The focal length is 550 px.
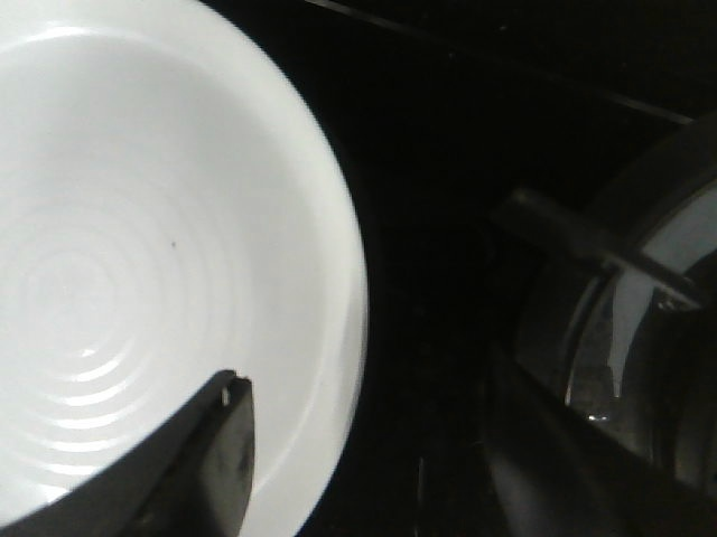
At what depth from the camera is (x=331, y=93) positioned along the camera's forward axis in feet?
0.518

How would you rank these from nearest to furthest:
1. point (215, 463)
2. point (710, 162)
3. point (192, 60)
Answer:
point (215, 463), point (710, 162), point (192, 60)

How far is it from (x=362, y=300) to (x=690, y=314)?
3.11 inches

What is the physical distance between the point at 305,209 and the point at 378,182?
0.023m

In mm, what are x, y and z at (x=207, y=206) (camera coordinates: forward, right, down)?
(163, -43, -14)

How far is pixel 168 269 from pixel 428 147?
0.084 m

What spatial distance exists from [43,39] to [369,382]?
0.139m

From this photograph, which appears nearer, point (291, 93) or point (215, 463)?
point (215, 463)

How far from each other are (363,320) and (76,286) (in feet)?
0.302

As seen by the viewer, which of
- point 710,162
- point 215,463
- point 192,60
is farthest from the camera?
point 192,60

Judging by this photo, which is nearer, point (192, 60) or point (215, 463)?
point (215, 463)

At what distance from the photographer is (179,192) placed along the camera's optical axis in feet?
0.538

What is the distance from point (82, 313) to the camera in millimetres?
169

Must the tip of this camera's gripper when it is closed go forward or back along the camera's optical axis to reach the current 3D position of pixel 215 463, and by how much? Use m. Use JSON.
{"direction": "back", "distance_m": 0.025}

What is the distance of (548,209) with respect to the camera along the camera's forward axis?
97mm

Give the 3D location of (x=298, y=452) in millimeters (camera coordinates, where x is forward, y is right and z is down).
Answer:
(145, -15, 52)

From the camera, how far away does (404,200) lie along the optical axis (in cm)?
15.6

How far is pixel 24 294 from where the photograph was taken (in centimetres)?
17.1

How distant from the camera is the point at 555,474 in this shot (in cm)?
7.9

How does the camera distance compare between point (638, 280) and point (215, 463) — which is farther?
point (638, 280)

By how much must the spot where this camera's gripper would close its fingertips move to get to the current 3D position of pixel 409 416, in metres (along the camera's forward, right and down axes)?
(0.041, 0.013, 0.014)

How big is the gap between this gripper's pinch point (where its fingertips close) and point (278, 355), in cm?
4.2

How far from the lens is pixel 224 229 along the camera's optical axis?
162 millimetres

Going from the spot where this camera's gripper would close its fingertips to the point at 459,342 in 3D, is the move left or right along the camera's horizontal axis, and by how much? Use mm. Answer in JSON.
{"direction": "right", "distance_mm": 26}

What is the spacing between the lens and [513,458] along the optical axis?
0.315 feet

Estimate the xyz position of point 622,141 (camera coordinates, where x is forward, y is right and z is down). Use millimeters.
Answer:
(149, 71, -30)
